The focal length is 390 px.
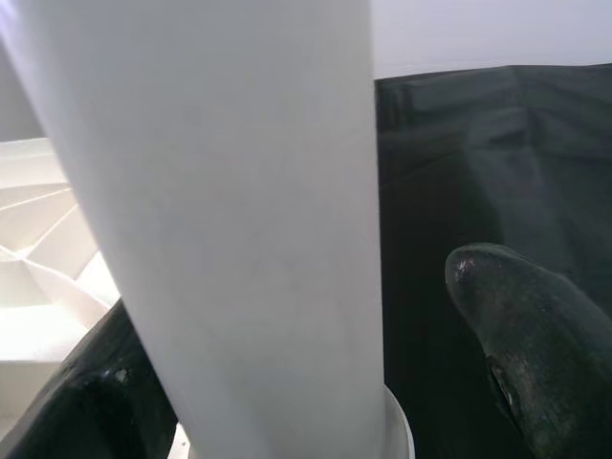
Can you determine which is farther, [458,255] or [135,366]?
[458,255]

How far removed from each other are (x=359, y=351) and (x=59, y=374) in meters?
0.047

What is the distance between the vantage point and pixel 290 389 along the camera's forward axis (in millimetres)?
62

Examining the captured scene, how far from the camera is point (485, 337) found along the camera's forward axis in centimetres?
7.8

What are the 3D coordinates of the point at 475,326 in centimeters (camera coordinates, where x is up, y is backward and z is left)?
(-2.2, -8.4, -3.7)

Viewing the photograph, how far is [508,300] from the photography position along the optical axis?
7.4 centimetres

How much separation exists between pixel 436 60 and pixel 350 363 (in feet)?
1.453

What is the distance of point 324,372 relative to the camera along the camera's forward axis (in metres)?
0.061

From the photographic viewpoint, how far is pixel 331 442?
6.8cm

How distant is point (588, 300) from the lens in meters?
0.064

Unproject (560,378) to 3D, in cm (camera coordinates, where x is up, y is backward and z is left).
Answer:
(-2.4, -6.0, -4.0)

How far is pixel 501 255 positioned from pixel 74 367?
3.19 inches

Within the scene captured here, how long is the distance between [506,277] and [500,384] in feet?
0.065

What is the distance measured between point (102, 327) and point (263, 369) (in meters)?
0.027

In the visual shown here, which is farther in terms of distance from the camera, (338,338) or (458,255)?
(458,255)

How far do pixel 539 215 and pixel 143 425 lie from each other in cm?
24.8

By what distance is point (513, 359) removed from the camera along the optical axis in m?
0.069

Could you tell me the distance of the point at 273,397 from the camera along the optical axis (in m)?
0.063

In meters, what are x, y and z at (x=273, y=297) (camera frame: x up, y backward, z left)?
(-0.011, -0.057, 0.005)

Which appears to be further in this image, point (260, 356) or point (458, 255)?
point (458, 255)

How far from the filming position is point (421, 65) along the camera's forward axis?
0.436 metres
